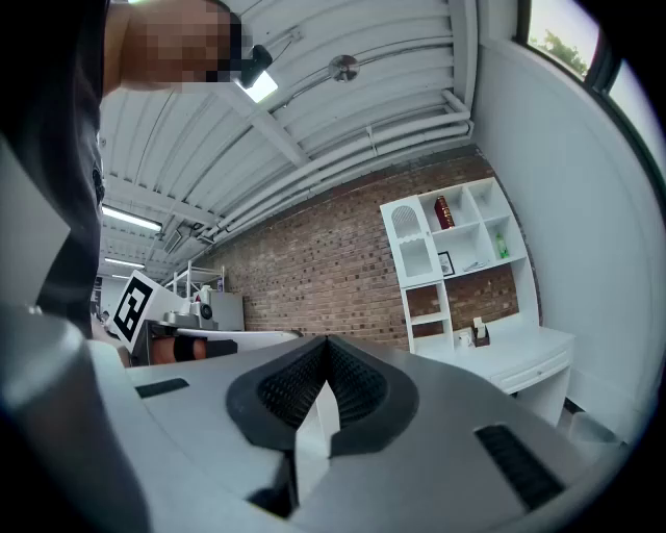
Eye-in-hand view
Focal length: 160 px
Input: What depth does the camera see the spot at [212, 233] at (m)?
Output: 2.20
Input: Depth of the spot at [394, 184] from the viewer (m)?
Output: 1.46
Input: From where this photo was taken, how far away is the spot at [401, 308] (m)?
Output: 1.28
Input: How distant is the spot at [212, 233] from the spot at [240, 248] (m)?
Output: 0.54
